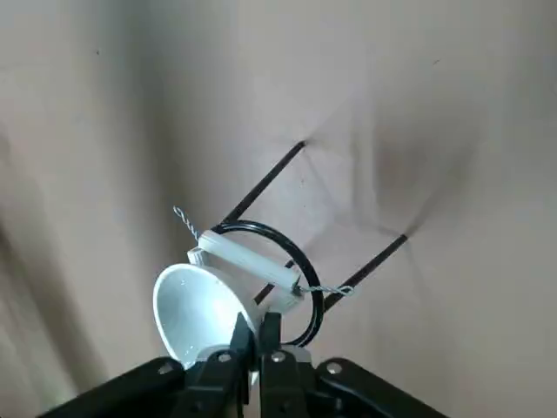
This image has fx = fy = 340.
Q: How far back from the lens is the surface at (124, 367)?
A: approx. 0.550 m
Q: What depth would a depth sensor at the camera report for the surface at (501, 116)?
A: approx. 0.211 m
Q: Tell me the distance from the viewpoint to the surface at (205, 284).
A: approx. 0.163 m
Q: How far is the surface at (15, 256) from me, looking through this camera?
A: approx. 0.601 m
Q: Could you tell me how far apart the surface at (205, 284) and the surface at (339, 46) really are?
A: approx. 0.189 m
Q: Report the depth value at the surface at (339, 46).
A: approx. 0.241 m
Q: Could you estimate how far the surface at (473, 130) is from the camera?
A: approx. 0.221 m
